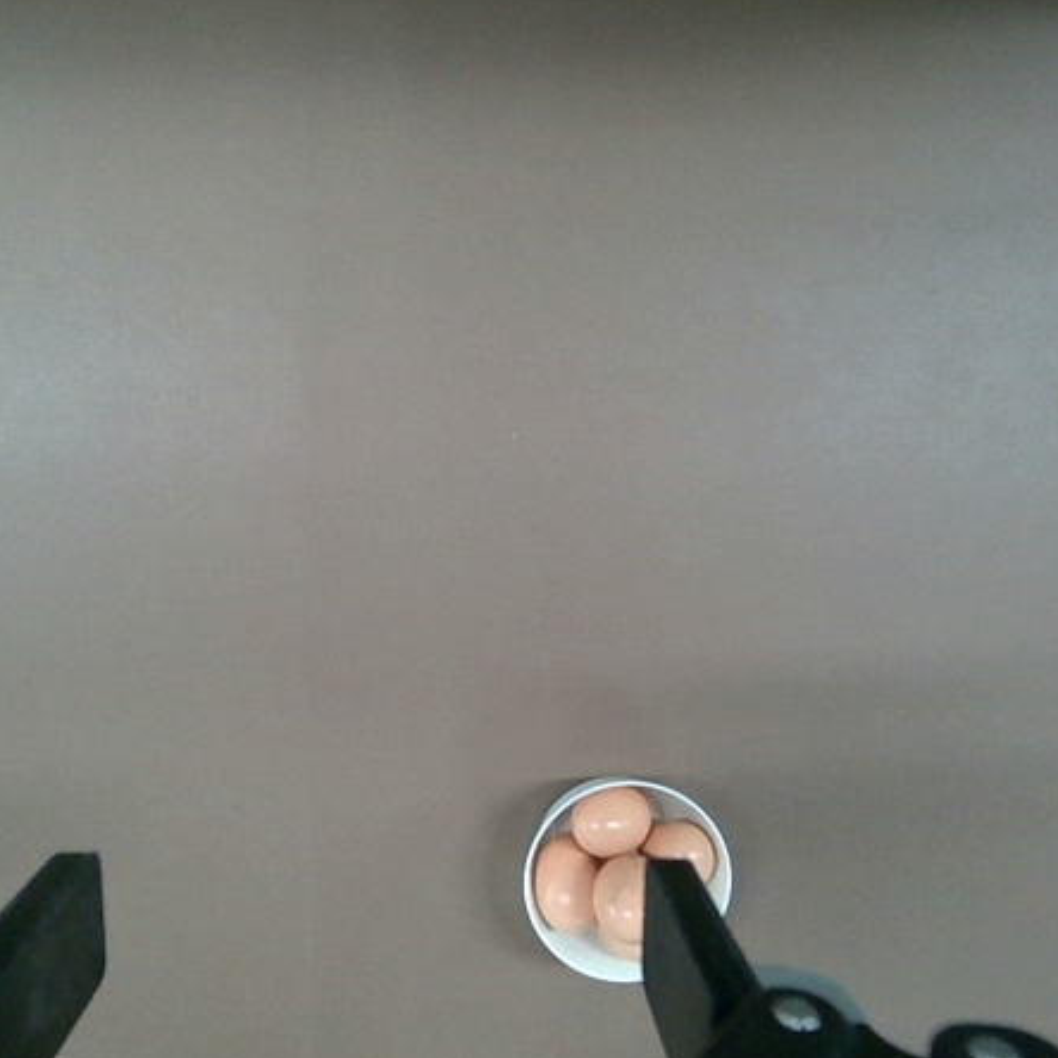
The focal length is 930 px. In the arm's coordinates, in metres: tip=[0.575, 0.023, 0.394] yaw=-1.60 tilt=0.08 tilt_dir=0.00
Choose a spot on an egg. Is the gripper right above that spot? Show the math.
Egg: pixel (613, 818)
Going straight down, the gripper lands at: (419, 619)
Error right in the picture ≈ 0.108 m
Error up in the picture ≈ -0.109 m
Picture right, in the arm's axes = (cos(yaw), sin(yaw)) = (cos(-1.60), sin(-1.60)) = (-0.029, -1.000)
Picture up, in the arm's axes = (-sin(yaw), cos(yaw)) = (1.000, -0.029)
Move = error right · picture right + error up · picture up = 0.108 · (-0.029, -1.000) + (-0.109) · (1.000, -0.029) = (-0.112, -0.105) m
New position = tip + move = (0.575, 0.023) + (-0.112, -0.105) = (0.463, -0.082) m
Length of the move = √((-0.112)² + (-0.105)²) = 0.154 m
Lined up (within 0.02 m)? 0.154 ≥ 0.02, so no
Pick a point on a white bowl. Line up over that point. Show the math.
White bowl: pixel (582, 954)
Going straight down, the gripper lands at: (419, 619)
Error right in the picture ≈ 0.092 m
Error up in the picture ≈ -0.190 m
Picture right, in the arm's axes = (cos(yaw), sin(yaw)) = (cos(-1.60), sin(-1.60)) = (-0.029, -1.000)
Picture up, in the arm's axes = (-sin(yaw), cos(yaw)) = (1.000, -0.029)
Move = error right · picture right + error up · picture up = 0.092 · (-0.029, -1.000) + (-0.190) · (1.000, -0.029) = (-0.193, -0.086) m
New position = tip + move = (0.575, 0.023) + (-0.193, -0.086) = (0.382, -0.063) m
Length of the move = √((-0.193)² + (-0.086)²) = 0.211 m
Already lined up (within 0.02 m)? 0.211 ≥ 0.02, so no
